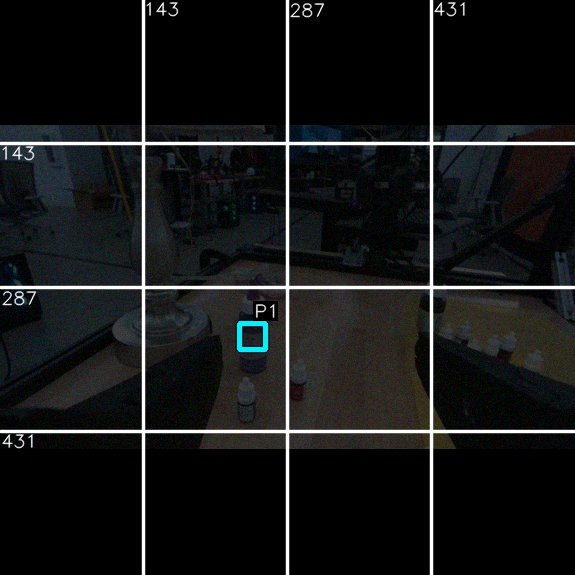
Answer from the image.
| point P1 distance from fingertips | 23.8 centimetres |
